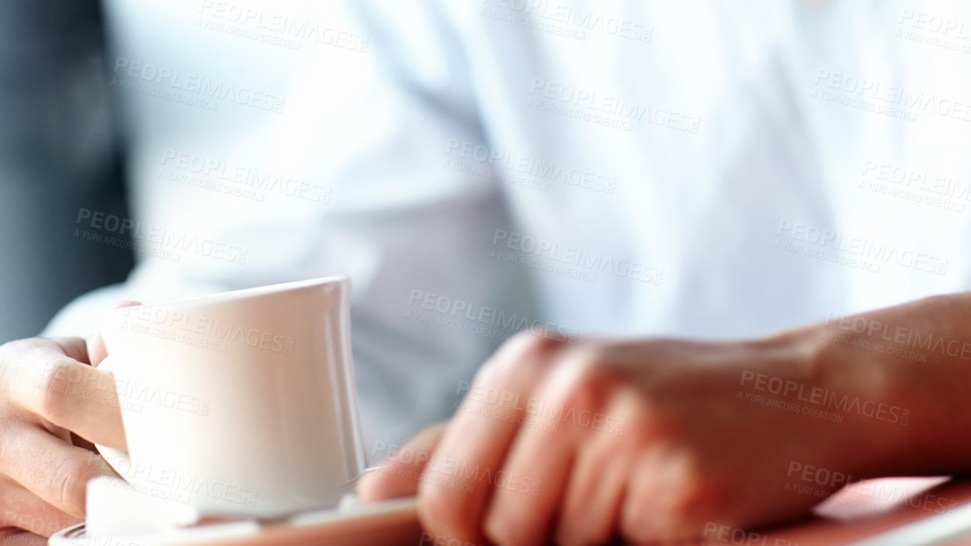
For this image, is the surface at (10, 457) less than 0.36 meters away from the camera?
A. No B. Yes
A.
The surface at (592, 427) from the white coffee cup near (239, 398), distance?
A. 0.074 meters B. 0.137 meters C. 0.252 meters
B.
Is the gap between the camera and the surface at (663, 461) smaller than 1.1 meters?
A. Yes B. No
A.
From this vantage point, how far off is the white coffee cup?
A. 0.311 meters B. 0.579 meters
B.
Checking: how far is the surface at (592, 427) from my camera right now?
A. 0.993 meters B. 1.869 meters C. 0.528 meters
C.
